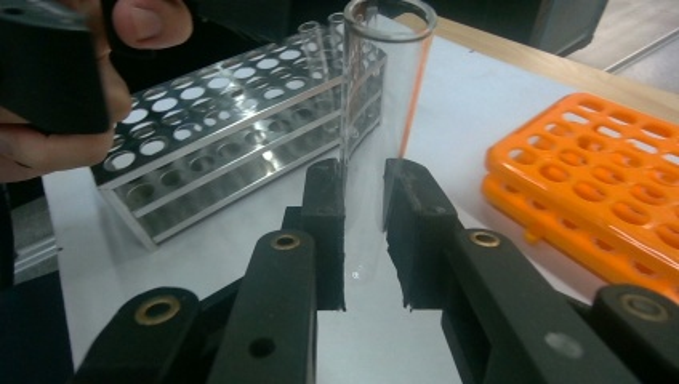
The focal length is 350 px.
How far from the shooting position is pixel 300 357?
0.150 feet

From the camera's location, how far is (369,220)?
3.57 inches

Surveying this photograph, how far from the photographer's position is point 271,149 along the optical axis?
11.07 inches

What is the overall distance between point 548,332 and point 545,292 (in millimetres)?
11

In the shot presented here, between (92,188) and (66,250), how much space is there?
2.79 inches

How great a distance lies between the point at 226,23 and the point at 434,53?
1.224 ft

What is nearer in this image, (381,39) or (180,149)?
(381,39)

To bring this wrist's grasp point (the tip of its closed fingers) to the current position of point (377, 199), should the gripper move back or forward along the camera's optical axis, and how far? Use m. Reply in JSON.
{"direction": "back", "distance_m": 0.027}

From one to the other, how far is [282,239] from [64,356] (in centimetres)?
26.2

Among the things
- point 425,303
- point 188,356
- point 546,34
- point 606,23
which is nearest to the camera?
point 188,356

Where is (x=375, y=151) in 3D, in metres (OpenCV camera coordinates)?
(0.008, -0.009, 0.075)

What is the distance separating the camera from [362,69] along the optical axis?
0.210ft

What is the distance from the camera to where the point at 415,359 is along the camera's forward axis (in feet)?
0.643

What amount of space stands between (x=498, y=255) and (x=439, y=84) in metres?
0.370

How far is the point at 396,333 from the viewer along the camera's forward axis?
20.7 centimetres

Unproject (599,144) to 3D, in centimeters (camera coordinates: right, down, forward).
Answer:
(18.1, -3.3, 24.0)

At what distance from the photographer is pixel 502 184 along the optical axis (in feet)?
0.822

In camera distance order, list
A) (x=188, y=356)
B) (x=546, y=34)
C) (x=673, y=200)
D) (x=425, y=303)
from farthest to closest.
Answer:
(x=546, y=34), (x=673, y=200), (x=425, y=303), (x=188, y=356)

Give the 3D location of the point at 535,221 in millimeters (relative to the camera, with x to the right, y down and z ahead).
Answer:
(131, 20, 230)

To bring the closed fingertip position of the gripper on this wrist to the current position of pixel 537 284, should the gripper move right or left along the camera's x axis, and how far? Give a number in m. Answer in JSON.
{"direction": "right", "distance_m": 0.025}

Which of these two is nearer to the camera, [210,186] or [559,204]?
[559,204]

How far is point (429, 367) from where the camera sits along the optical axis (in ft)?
0.632

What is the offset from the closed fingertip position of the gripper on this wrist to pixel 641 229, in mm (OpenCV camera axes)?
(155, 14, 75)

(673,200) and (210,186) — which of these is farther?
(210,186)

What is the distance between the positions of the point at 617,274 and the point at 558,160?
0.250ft

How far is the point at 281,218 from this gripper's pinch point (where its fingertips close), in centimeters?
17.4

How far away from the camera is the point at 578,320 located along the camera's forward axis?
0.051 metres
